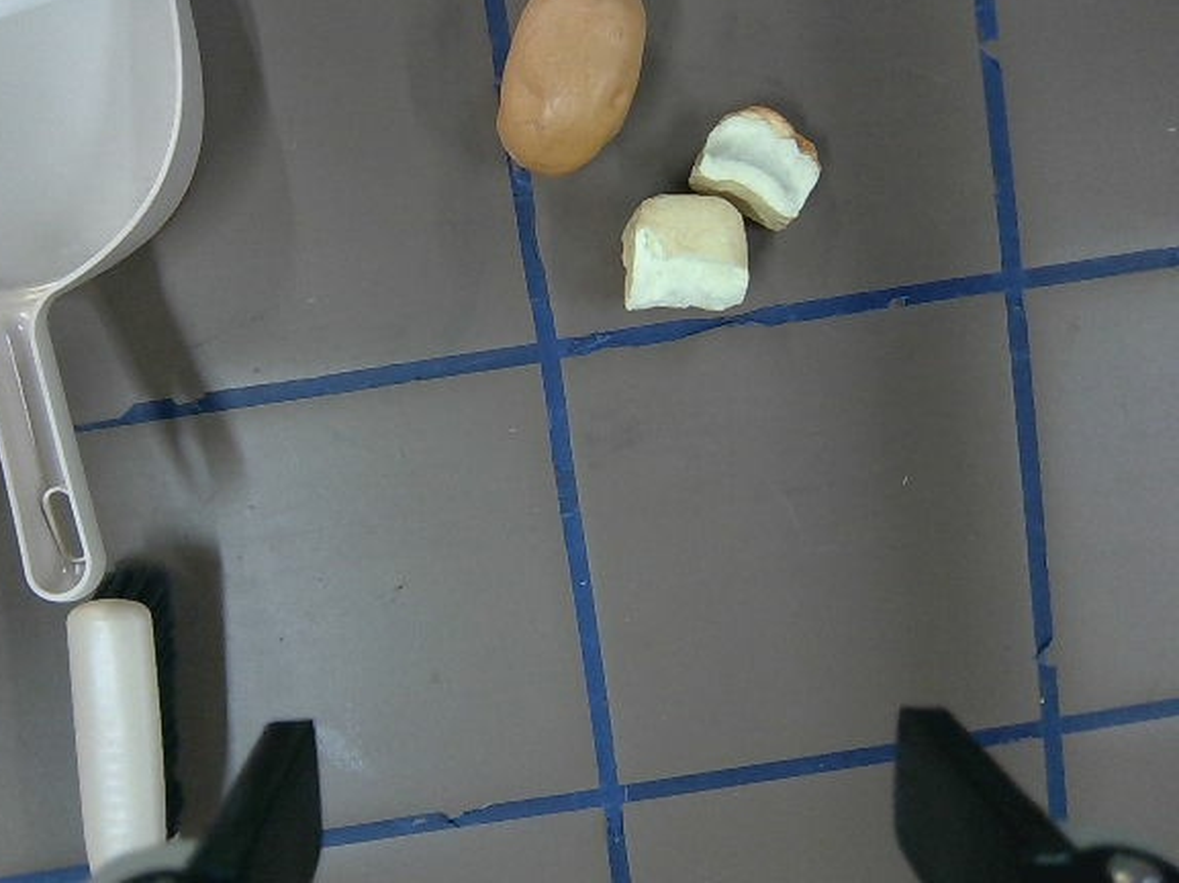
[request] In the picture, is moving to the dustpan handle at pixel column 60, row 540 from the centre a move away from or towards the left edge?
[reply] towards
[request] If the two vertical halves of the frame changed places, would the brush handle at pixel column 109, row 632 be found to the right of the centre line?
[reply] yes
